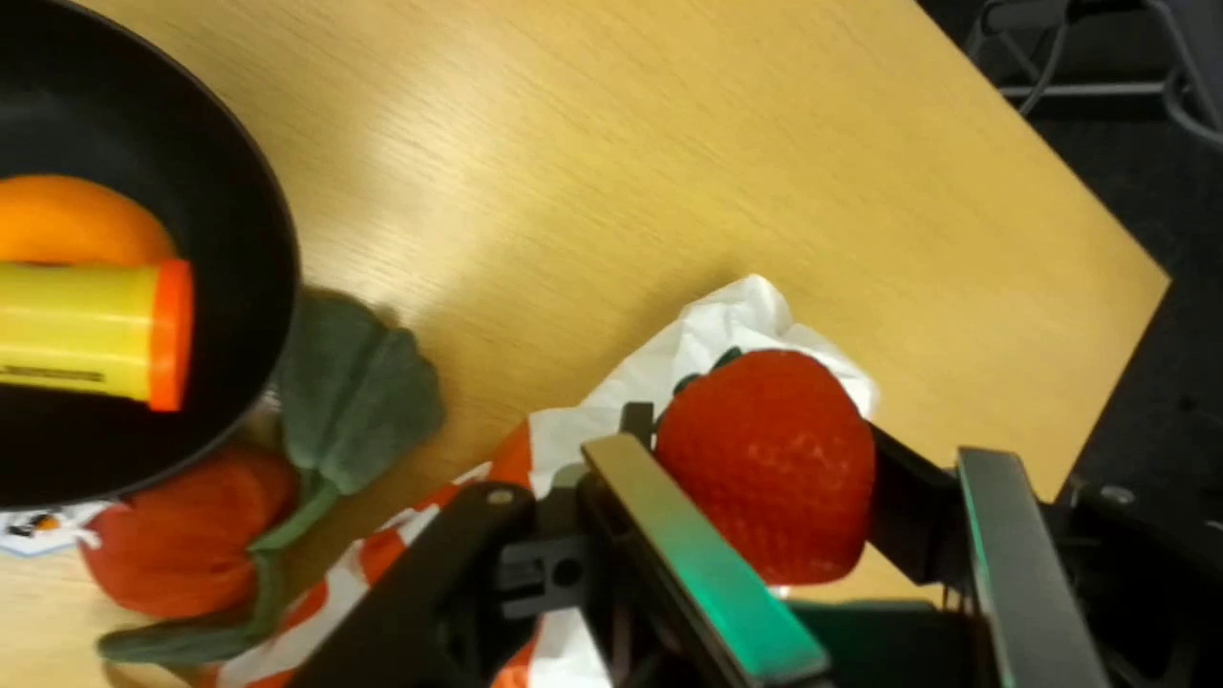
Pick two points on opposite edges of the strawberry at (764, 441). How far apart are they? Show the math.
Actual span ≈ 4.5 cm
Edges: (707, 374), (860, 552)
Span in pixels = √((860 - 707)² + (552 - 374)²) = 235 px
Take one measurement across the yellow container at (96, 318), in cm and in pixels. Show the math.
Actual span ≈ 4.1 cm
Edges: (96, 266), (96, 393)
Span in pixels = 393 - 266 = 127 px
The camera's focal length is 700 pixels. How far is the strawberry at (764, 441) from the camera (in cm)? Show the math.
Depth = focal length × actual span / span in pixels = 700 × 4.5 / 235 = 13.4 cm
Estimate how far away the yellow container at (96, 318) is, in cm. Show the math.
Depth = focal length × actual span / span in pixels = 700 × 4.1 / 127 = 22.6 cm
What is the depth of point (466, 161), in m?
0.346
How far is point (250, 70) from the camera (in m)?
0.296
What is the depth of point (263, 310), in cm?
28.2
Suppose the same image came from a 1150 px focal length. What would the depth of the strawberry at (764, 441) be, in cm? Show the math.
Depth = focal length × actual span / span in pixels = 1150 × 4.5 / 235 = 22.0 cm
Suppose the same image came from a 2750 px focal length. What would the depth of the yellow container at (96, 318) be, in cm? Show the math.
Depth = focal length × actual span / span in pixels = 2750 × 4.1 / 127 = 88.8 cm
